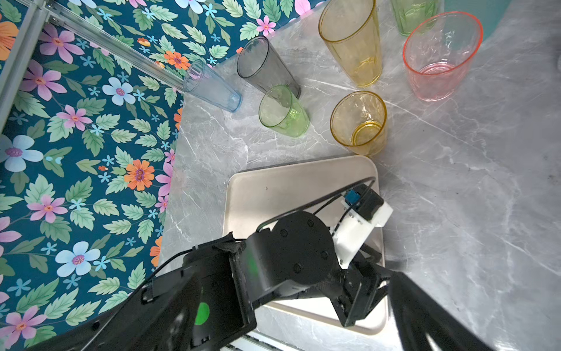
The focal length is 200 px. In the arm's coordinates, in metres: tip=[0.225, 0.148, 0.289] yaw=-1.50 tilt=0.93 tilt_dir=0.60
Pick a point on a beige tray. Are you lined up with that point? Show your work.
Beige tray: pixel (266, 192)
Spot straight below the gripper: (388, 246)
Gap right in the image ≈ -0.250 m
Gap up in the image ≈ 0.110 m
Image right, in the arm's axes = (cos(yaw), sin(yaw)) = (cos(-1.50), sin(-1.50)) = (0.071, -0.997)
Image up, in the arm's axes = (-sin(yaw), cos(yaw)) = (0.997, 0.071)
Move = gap right * image right + gap up * image up = -0.250 * (0.071, -0.997) + 0.110 * (0.997, 0.071) = (0.092, 0.257) m
New position = tip + move = (0.225, 0.148) + (0.092, 0.257) = (0.317, 0.405) m
Distance to move = sqrt(0.092^2 + 0.257^2) = 0.273 m
Lined up (within 0.02 m)? 0.273 >= 0.02, so no
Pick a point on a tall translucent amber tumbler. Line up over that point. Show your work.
Tall translucent amber tumbler: pixel (361, 45)
Spot straight below the gripper: (388, 246)
Gap right in the image ≈ 0.018 m, after correcting for the viewing angle (in raw pixels, the point is left of the landing spot)
Gap up in the image ≈ 0.270 m
Image right, in the arm's axes = (cos(yaw), sin(yaw)) = (cos(-1.50), sin(-1.50)) = (0.071, -0.997)
Image up, in the arm's axes = (-sin(yaw), cos(yaw)) = (0.997, 0.071)
Move = gap right * image right + gap up * image up = 0.018 * (0.071, -0.997) + 0.270 * (0.997, 0.071) = (0.270, 0.001) m
New position = tip + move = (0.225, 0.148) + (0.270, 0.001) = (0.495, 0.149) m
Distance to move = sqrt(0.270^2 + 0.001^2) = 0.270 m
Lined up before the move (within 0.02 m)? 0.270 >= 0.02, so no
